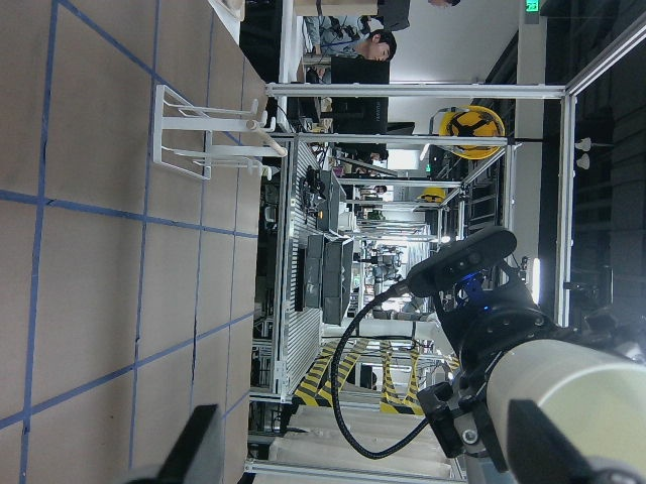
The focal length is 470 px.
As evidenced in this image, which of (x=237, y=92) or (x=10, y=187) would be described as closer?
(x=10, y=187)

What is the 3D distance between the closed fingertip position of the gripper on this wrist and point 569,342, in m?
0.162

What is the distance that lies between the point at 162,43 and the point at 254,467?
51.40 inches

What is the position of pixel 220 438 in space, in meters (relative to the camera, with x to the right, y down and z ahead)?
(-0.032, 0.060, 0.144)

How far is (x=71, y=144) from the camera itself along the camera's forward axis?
0.578 metres

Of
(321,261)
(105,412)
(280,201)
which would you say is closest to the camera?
(105,412)

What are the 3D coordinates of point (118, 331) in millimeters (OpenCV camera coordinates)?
(-313, 132, 706)

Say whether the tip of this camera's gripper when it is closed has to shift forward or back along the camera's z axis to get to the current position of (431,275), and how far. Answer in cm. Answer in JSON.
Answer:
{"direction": "forward", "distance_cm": 18.0}

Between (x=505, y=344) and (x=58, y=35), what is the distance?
0.581 m

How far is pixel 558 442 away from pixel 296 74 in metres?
2.359

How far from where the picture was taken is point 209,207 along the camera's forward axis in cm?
105.0

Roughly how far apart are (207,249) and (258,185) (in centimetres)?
45.0

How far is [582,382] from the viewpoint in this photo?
0.169 m

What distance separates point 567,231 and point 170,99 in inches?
44.74

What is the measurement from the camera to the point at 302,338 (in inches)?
96.09

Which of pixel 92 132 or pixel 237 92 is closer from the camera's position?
pixel 92 132

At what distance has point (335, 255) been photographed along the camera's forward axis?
7.459ft

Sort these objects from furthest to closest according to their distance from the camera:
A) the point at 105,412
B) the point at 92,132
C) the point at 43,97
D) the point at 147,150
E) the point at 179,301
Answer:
the point at 179,301 > the point at 147,150 > the point at 105,412 > the point at 92,132 > the point at 43,97

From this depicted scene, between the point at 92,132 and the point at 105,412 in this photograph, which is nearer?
the point at 92,132

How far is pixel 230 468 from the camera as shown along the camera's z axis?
129.2 centimetres

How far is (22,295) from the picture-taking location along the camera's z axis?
51.1cm

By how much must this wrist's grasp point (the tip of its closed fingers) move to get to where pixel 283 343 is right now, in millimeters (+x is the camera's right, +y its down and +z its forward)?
(-199, 376, 1878)

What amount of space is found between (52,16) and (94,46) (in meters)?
0.078

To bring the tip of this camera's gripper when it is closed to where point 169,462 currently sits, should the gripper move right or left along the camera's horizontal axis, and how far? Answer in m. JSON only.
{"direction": "left", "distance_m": 0.050}

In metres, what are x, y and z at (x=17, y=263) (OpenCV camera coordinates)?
(-0.330, 0.021, 0.500)

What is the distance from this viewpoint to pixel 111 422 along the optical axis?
69.6cm

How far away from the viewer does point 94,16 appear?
60.9cm
